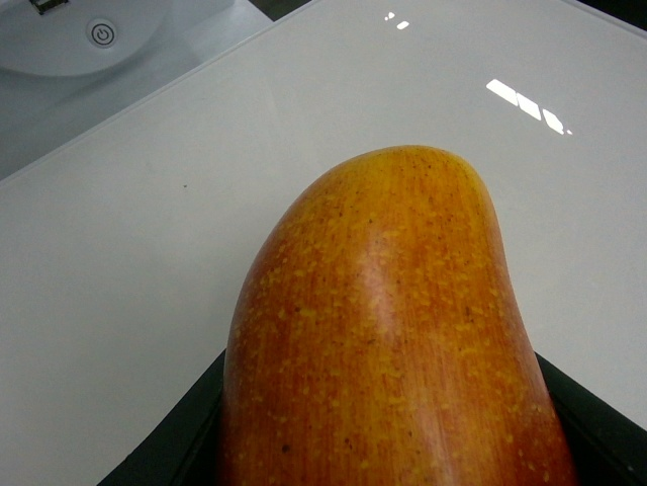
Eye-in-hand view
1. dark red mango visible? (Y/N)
Y.
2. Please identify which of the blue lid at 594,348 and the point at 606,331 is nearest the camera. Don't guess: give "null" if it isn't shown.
null
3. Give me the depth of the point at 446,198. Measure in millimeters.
74
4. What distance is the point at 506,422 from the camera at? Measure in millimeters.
60
